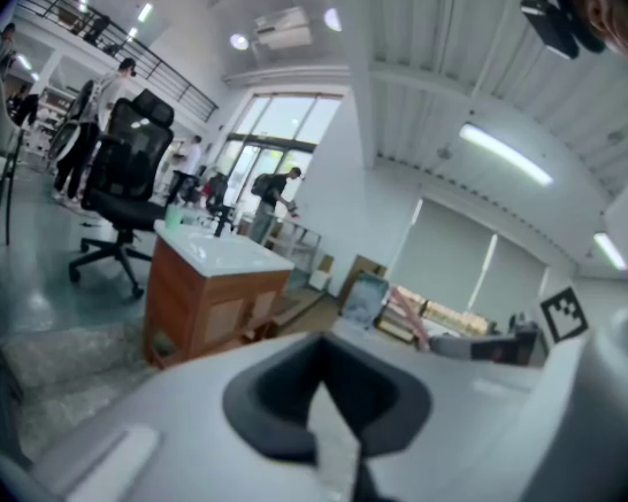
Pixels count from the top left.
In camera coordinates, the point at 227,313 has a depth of 0.61 m.
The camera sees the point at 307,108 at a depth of 4.02 m.
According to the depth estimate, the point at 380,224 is 3.06 m from the camera.
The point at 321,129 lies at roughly 3.81 m from the camera.
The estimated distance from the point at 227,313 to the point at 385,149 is 3.41 m.
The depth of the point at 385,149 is 2.75 m.
